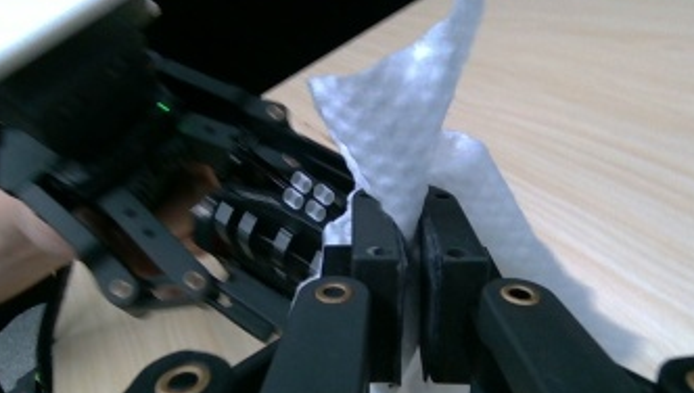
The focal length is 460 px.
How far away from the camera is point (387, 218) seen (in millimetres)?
88

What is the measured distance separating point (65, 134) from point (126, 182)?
2.5cm

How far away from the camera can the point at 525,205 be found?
0.889 ft

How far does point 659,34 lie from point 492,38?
140 millimetres

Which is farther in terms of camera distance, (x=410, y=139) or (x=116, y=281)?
(x=116, y=281)

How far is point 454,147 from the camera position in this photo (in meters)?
0.120

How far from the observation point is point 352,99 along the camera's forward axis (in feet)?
0.288

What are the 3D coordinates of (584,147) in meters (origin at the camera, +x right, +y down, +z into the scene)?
(0.153, -0.032, 0.288)

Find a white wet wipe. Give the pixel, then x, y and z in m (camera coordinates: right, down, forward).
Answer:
(414, 134), at (0.013, -0.012, 0.088)

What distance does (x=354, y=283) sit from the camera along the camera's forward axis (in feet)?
0.230

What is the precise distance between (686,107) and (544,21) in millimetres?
184

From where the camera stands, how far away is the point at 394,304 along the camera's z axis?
0.075 m

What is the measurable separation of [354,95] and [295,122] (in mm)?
370

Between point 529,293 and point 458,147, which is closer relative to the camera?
point 529,293

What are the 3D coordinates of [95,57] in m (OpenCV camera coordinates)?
(-0.079, -0.044, 0.143)

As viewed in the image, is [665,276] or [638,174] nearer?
[665,276]

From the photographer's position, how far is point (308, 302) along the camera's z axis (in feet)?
0.217

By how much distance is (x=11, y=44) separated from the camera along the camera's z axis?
4.35 inches
